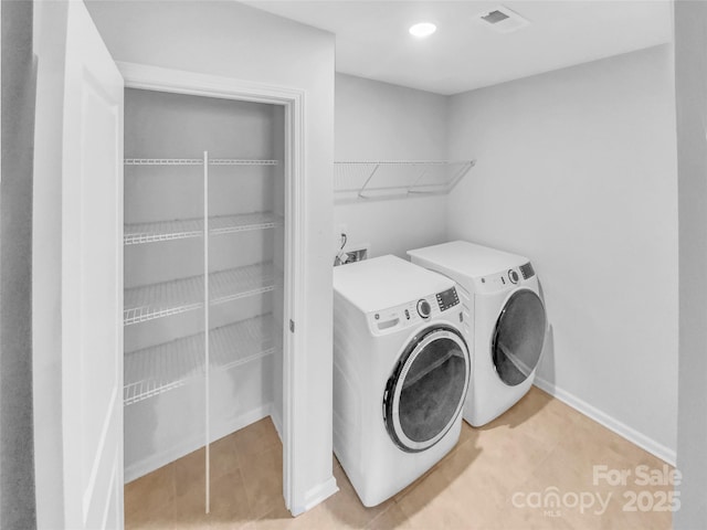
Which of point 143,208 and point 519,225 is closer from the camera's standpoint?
point 143,208

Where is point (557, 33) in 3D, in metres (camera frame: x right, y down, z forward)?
(1.01, -1.14, 1.74)

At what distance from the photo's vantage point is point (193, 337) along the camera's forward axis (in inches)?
80.9

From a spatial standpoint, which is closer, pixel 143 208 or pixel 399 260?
pixel 143 208

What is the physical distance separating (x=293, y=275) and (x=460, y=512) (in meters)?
1.47

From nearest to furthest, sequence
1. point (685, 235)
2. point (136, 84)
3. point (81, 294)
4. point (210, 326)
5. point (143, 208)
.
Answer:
point (685, 235)
point (81, 294)
point (136, 84)
point (143, 208)
point (210, 326)

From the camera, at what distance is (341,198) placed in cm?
260

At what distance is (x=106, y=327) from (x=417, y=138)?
2.61m

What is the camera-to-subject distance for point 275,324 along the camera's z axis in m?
2.27

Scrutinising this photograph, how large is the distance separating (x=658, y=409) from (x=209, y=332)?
2.74 metres

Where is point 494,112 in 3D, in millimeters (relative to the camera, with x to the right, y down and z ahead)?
(1102, -1197, 2750)

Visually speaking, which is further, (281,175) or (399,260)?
(399,260)

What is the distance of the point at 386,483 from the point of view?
1.79 metres

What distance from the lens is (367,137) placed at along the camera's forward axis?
2.62 m

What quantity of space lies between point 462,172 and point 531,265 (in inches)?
39.9

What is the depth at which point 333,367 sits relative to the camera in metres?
1.96

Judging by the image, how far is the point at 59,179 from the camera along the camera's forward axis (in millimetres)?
508

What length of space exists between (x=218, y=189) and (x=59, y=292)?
1599mm

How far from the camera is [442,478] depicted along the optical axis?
1981 mm

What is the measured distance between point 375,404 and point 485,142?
2252 millimetres

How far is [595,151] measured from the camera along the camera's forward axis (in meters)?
2.21

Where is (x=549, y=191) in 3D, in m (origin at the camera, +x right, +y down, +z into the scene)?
(1.39, -0.52, 2.49)

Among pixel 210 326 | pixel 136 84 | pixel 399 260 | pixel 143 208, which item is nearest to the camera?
pixel 136 84
